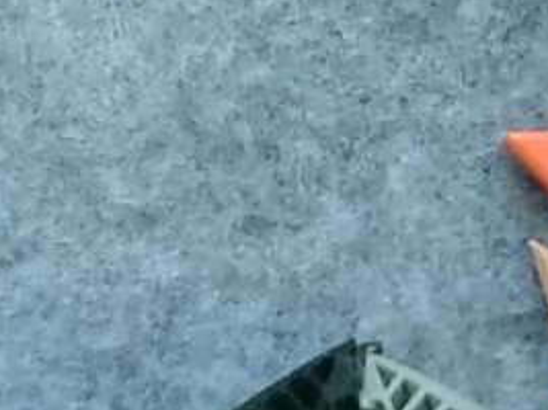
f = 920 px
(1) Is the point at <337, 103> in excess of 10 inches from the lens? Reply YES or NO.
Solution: NO
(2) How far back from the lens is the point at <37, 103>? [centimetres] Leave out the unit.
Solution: 15.0
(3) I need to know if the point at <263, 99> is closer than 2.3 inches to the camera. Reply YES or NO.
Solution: NO
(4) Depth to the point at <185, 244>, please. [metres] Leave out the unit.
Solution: 0.142
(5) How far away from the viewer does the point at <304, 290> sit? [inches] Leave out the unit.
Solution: 5.4
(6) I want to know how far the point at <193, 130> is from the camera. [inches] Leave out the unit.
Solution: 5.6
